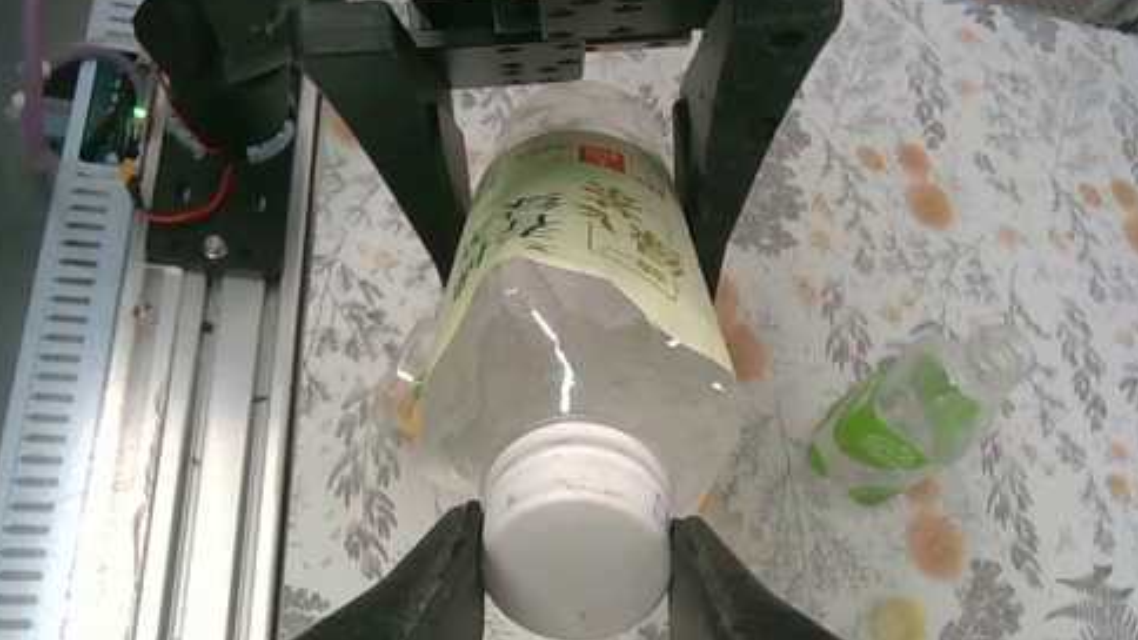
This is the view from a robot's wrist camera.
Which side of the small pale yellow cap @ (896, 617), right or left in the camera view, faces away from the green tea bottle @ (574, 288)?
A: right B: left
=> A
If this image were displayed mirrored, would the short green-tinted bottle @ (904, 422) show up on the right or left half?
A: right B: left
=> B
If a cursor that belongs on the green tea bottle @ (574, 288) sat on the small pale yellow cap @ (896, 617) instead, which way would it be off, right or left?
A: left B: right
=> B
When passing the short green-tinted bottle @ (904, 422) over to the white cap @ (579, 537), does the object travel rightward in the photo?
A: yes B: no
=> B
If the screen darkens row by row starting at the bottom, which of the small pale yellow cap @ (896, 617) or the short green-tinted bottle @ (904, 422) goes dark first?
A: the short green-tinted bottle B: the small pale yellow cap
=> B
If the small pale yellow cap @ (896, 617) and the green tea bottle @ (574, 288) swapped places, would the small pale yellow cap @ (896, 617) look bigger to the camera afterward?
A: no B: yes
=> B
